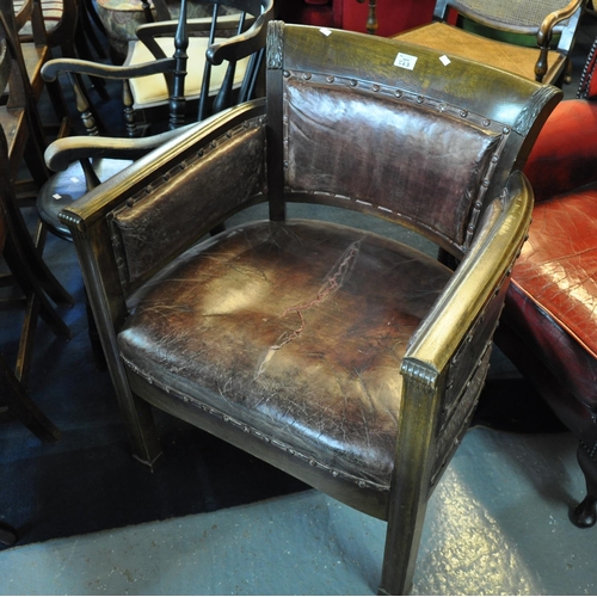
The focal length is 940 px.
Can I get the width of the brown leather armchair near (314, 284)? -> 0.71 m, roughly.
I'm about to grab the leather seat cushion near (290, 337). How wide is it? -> About 0.48 m across.
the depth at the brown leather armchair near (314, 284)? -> The camera is 1.75 m from the brown leather armchair near (314, 284).
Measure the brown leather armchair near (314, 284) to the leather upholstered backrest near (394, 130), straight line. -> Best guess: 0.32 m.
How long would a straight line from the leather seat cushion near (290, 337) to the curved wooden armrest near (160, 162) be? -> Around 0.38 m, point to point.
